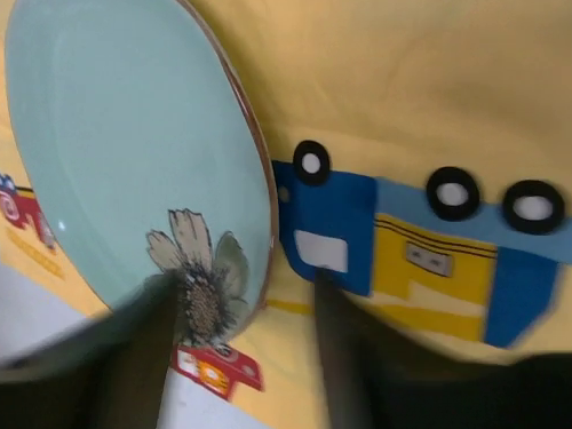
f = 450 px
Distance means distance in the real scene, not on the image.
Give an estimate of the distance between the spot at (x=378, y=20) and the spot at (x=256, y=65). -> Roughly 2.0 inches.
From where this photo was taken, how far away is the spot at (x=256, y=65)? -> Roughly 6.7 inches.
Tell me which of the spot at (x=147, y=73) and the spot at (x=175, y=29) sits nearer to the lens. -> The spot at (x=175, y=29).
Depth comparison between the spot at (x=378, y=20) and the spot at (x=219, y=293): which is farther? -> The spot at (x=219, y=293).
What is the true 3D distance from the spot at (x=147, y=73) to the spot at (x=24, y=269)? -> Roughly 12.3 inches.
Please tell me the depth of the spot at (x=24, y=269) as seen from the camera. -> Roughly 16.4 inches.
